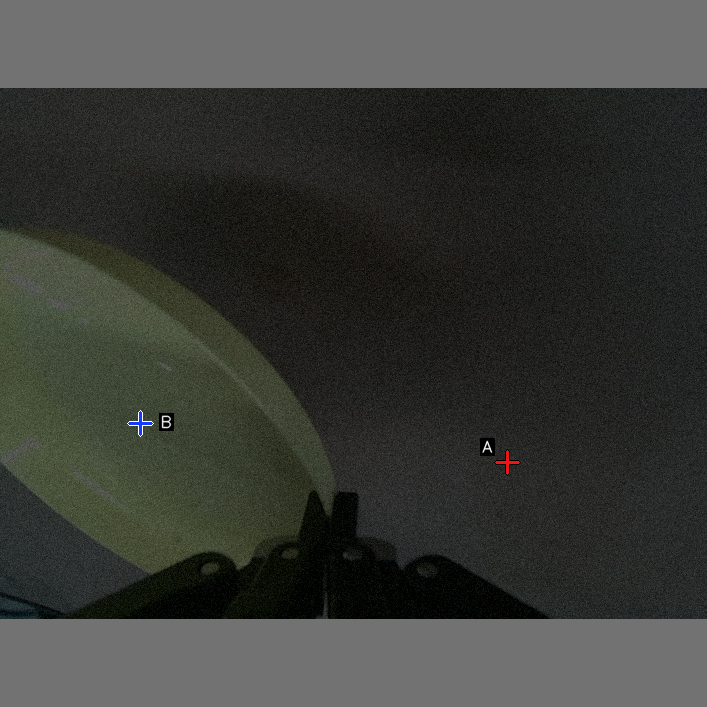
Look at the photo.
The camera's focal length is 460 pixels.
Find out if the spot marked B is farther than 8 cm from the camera yes
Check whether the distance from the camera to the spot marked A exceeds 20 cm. yes
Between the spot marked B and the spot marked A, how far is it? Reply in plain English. Measured point to point, the spot marked A and the spot marked B are 25.7 cm apart.
